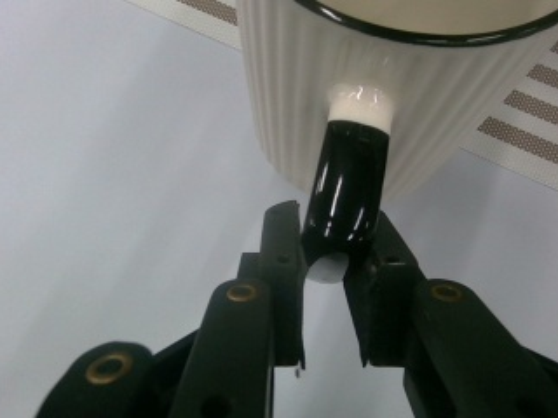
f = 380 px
In this picture, how far from the camera is the point at (333, 269) (cm)? Round it.
9
Tell me the distance between the camera and the point at (115, 18). Measure in cm. Round it.
25
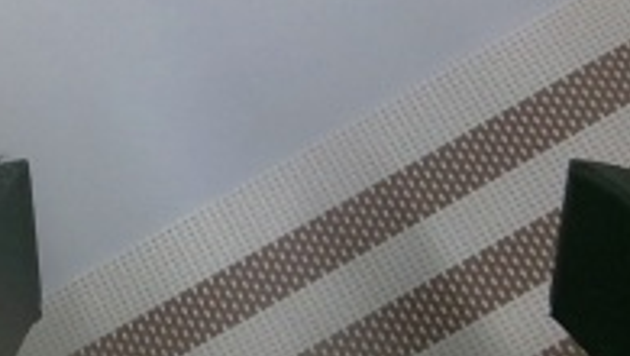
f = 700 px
In this picture, how far from the camera is the point at (615, 315) (cm)? Round it.
9
Tell me the distance between the camera and the point at (117, 53). Measure in cm. Round it.
16
